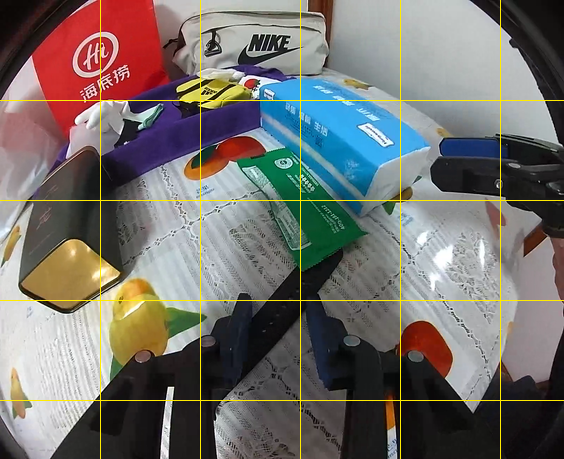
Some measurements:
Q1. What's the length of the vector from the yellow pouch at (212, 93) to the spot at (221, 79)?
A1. about 24mm

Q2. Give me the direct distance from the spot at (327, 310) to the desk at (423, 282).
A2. about 80mm

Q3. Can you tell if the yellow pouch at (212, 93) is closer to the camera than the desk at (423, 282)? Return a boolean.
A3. false

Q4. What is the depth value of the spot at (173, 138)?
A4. about 180mm

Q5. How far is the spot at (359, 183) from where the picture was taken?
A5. about 138mm

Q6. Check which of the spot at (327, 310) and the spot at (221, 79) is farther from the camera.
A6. the spot at (221, 79)

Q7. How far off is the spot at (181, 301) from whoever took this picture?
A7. about 126mm

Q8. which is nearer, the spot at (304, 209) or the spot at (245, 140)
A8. the spot at (304, 209)

